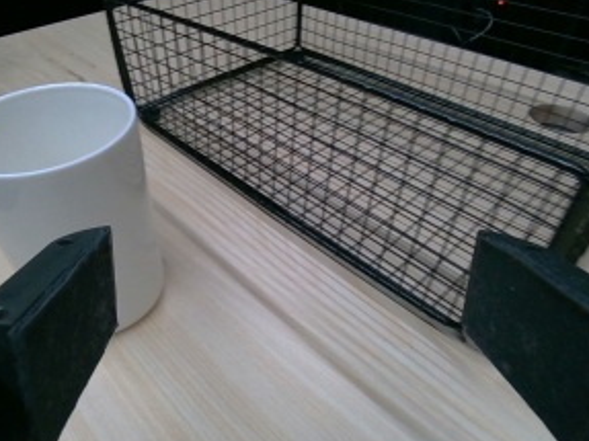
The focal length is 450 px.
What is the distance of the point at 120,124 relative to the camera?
0.19 m

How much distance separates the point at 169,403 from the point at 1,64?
447 mm

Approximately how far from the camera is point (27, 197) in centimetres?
14.3

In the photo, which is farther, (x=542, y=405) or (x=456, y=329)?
(x=456, y=329)

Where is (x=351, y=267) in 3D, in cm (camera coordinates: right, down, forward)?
(3.1, 2.6, 25.5)

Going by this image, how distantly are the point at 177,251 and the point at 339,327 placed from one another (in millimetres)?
102

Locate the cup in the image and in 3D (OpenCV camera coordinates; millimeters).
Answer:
(58, 191), at (-81, -10, 146)

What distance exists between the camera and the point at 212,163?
31.1 cm

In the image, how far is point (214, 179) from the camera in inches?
12.25

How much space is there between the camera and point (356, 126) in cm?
37.1

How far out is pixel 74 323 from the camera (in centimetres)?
7.2

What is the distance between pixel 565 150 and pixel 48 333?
14.95 inches

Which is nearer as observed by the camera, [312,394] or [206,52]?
[312,394]

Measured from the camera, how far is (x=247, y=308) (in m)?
0.23

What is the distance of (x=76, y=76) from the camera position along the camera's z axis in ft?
1.42

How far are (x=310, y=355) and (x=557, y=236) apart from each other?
112 mm

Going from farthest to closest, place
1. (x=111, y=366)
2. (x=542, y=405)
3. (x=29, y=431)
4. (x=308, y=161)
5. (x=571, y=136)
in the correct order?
(x=571, y=136) → (x=308, y=161) → (x=111, y=366) → (x=542, y=405) → (x=29, y=431)

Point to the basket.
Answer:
(427, 146)

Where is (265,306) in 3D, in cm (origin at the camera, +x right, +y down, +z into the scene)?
(-1.5, 4.5, 23.1)
